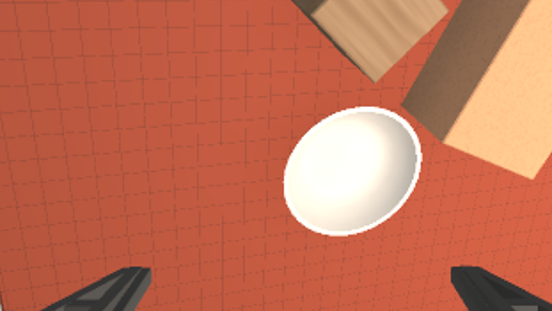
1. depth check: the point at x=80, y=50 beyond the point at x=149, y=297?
No
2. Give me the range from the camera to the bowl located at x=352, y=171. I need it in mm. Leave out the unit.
360
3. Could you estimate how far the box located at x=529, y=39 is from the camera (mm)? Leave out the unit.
287
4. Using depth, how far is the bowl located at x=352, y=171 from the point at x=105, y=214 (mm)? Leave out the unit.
150
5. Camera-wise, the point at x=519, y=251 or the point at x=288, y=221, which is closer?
point at x=288, y=221
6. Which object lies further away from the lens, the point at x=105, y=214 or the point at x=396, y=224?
point at x=396, y=224
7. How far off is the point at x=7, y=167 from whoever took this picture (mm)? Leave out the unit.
307
